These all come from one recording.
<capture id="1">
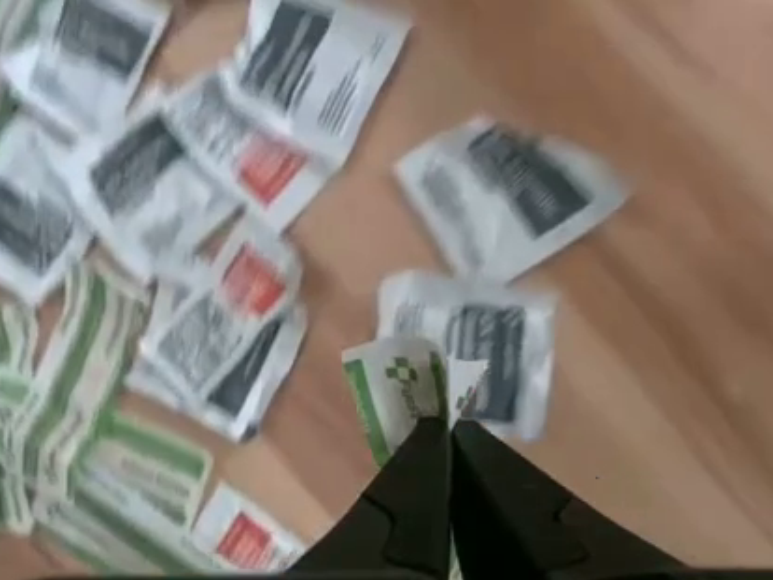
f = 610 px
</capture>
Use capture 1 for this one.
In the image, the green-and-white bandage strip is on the left.
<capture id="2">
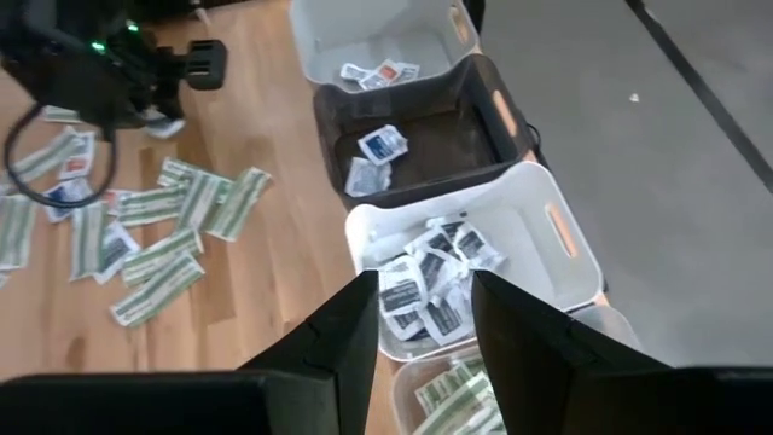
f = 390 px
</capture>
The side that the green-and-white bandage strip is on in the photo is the left.
